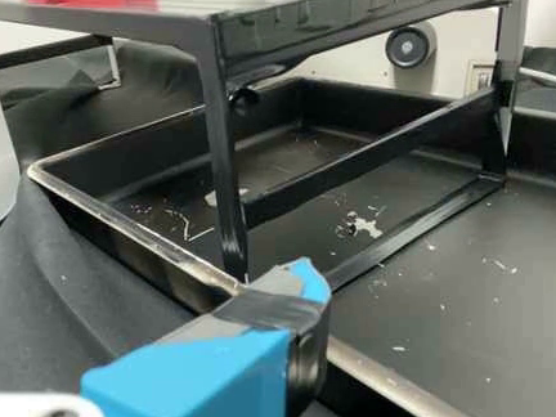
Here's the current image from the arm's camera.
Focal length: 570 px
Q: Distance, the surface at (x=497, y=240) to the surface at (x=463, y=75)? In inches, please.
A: Measured point to point, the surface at (x=497, y=240) and the surface at (x=463, y=75) are 9.1 in apart.
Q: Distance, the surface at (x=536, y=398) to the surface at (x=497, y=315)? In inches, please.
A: Measured point to point, the surface at (x=536, y=398) and the surface at (x=497, y=315) are 2.0 in apart.
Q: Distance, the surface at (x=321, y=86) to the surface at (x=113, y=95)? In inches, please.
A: Measured point to point, the surface at (x=321, y=86) and the surface at (x=113, y=95) are 12.1 in apart.
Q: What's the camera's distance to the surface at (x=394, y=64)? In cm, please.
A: Measured from the camera, the surface at (x=394, y=64) is 52.9 cm away.
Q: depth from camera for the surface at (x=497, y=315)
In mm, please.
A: The distance from the camera to the surface at (x=497, y=315) is 288 mm.
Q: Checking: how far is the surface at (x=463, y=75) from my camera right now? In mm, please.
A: Along the camera's viewing axis, the surface at (x=463, y=75) is 533 mm out.
